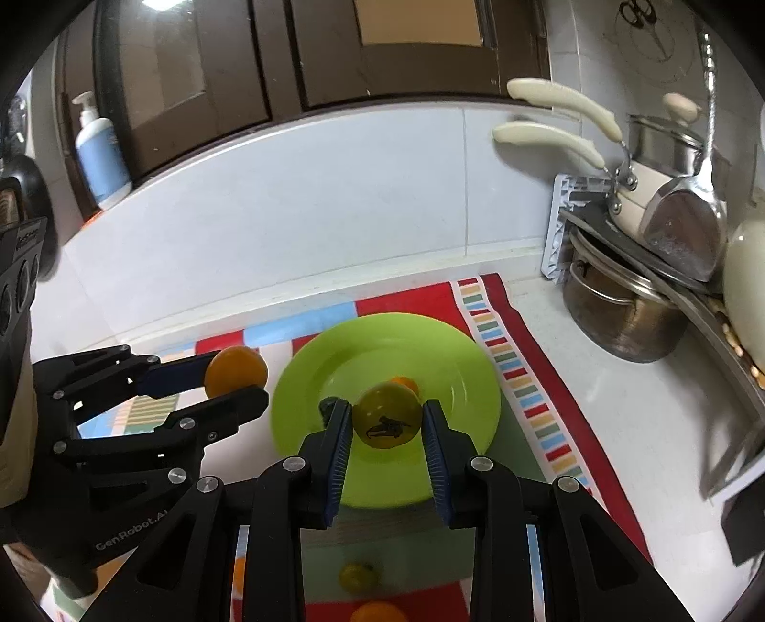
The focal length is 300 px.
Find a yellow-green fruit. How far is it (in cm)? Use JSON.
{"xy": [388, 413], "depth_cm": 11.5}
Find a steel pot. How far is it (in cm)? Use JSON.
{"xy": [620, 320], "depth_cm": 25.4}
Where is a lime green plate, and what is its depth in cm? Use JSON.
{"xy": [367, 350], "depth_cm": 33.2}
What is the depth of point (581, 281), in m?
0.27
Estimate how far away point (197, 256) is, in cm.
31.1
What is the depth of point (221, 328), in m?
0.37
